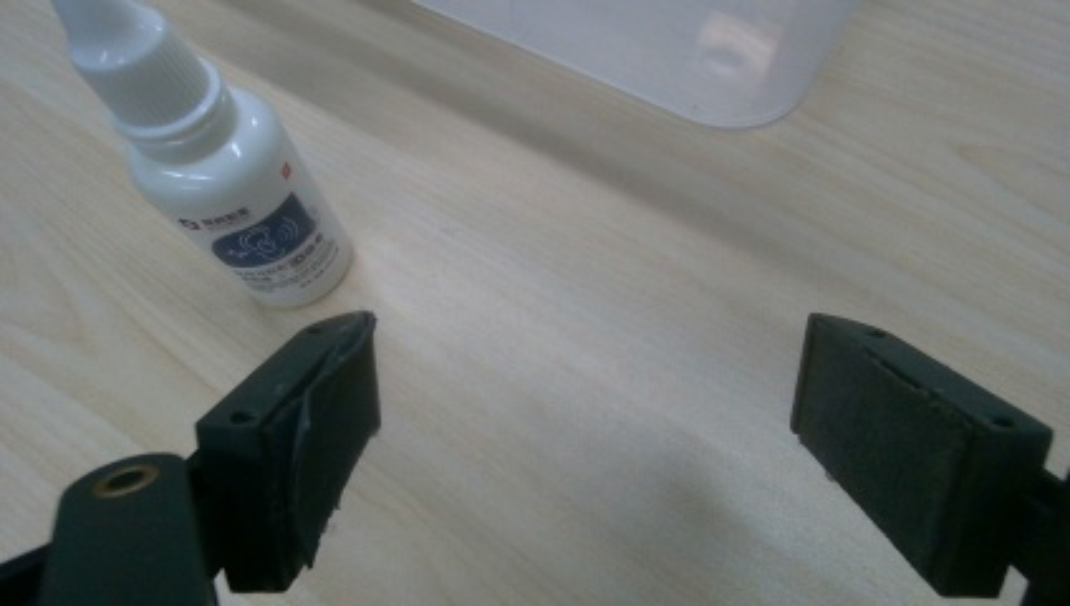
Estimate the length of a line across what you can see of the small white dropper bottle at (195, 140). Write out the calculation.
Real size ≈ 2.8 cm
Edges: (143, 193), (244, 92)
Size in the image = √((244 - 143)² + (193 - 92)²) = 143 px
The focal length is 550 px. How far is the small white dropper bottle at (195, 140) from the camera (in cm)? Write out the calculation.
Depth = focal length × real size / size in the image = 550 × 2.8 / 143 = 10.8 cm
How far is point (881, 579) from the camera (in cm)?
11.9
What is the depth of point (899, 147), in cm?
16.8
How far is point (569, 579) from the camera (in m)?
0.120
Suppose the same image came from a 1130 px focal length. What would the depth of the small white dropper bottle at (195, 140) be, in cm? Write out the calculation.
Depth = focal length × real size / size in the image = 1130 × 2.8 / 143 = 22.1 cm
